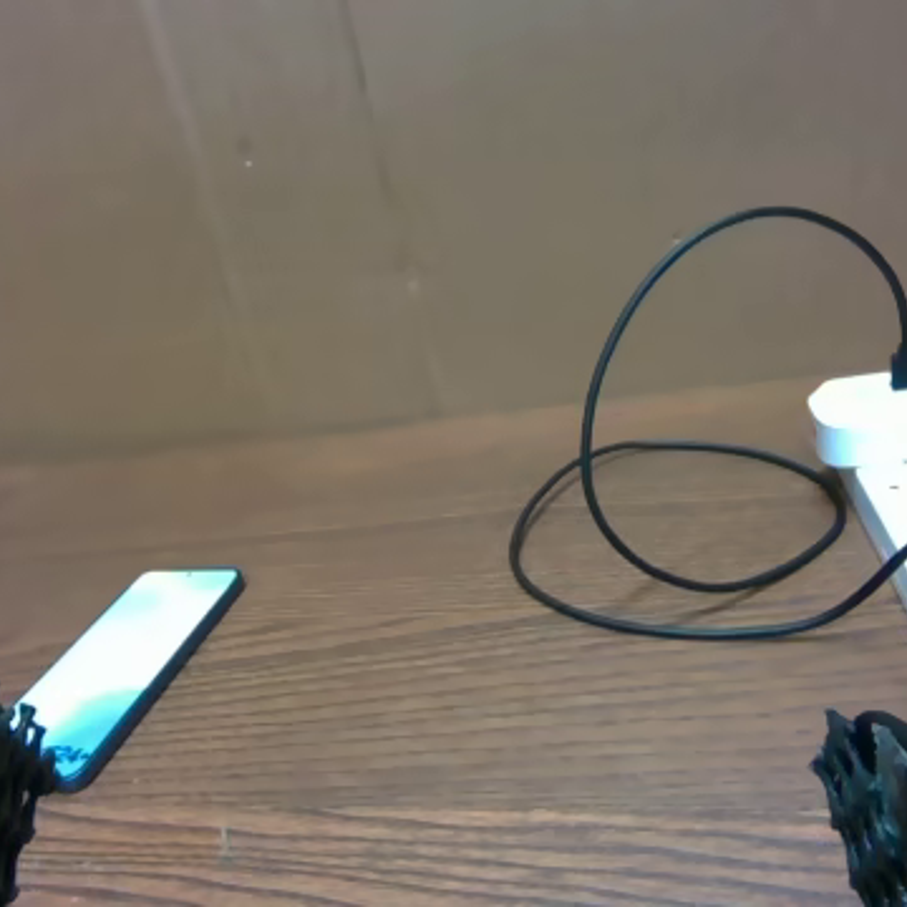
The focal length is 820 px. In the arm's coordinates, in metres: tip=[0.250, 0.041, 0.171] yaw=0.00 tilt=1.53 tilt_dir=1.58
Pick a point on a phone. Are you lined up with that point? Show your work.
Phone: pixel (91, 696)
Spot straight below the gripper: below the picture
Offset right in the picture: about -0.220 m
Offset up in the picture: about 0.239 m
Picture right, in the arm's axes = (cos(yaw), sin(yaw)) = (cos(0.00), sin(0.00)) = (1.000, 0.000)
Picture up, in the arm's axes = (-sin(yaw), cos(yaw)) = (0.000, 1.000)
Move = offset right * picture right + offset up * picture up = -0.220 * (1.000, 0.000) + 0.239 * (0.000, 1.000) = (-0.220, 0.239) m
Target = tip + move = (0.250, 0.041) + (-0.220, 0.239) = (0.030, 0.280) m
Distance to move = sqrt((-0.220)^2 + 0.239^2) = 0.325 m
Lined up (within 0.02 m)? 0.325 >= 0.02, so no
